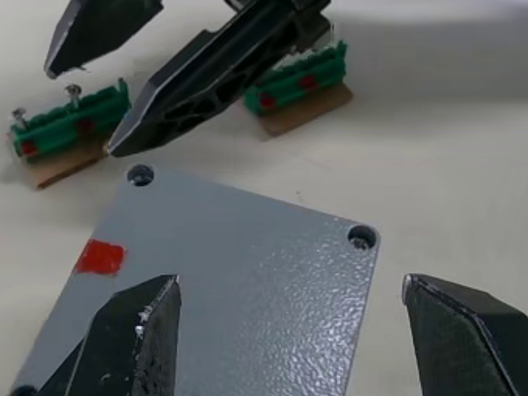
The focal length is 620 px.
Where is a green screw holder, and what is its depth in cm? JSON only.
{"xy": [320, 70], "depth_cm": 25.5}
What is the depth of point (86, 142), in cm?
23.9
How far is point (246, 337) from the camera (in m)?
0.142
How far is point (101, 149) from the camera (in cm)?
24.0
